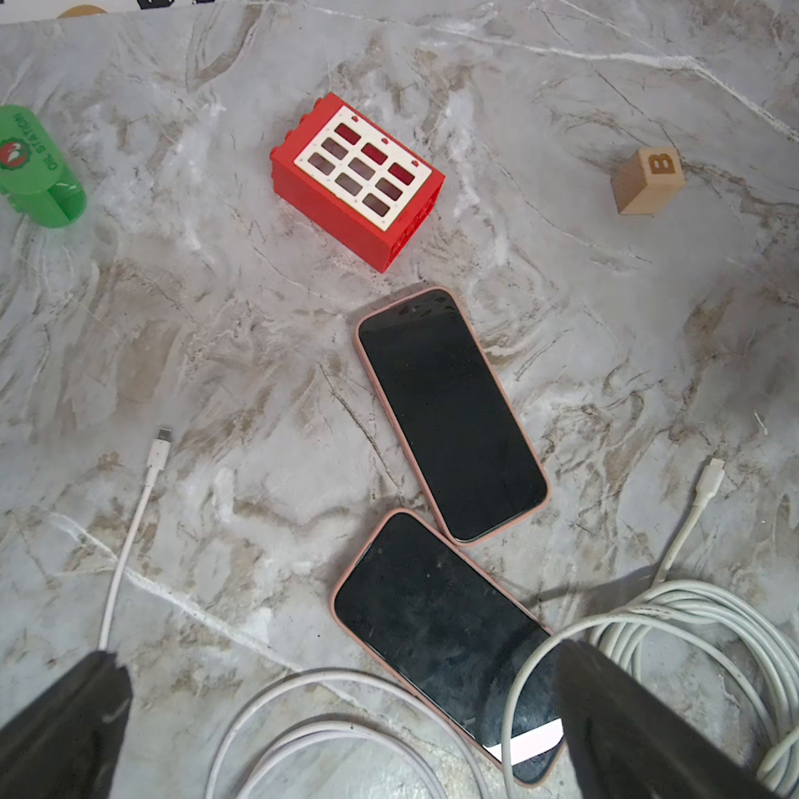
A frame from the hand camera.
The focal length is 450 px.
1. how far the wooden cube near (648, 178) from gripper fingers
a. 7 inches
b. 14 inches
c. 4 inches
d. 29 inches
b
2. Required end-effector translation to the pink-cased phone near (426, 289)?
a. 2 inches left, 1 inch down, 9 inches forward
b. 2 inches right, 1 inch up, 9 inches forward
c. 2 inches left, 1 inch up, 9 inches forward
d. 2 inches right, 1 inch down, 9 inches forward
b
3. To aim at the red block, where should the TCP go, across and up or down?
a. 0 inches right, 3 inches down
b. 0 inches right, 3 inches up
b
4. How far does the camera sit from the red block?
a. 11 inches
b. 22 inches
a
